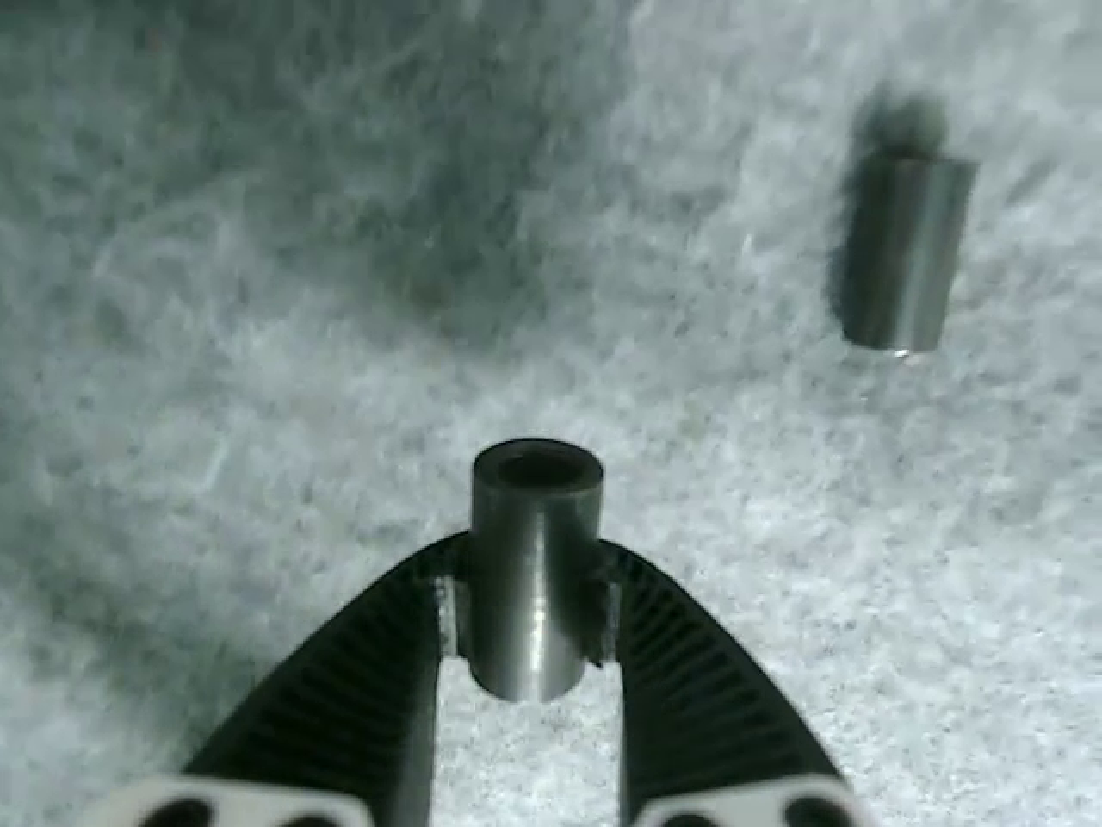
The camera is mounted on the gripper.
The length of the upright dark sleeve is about 0.037 metres.
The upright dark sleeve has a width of 0.023 metres.
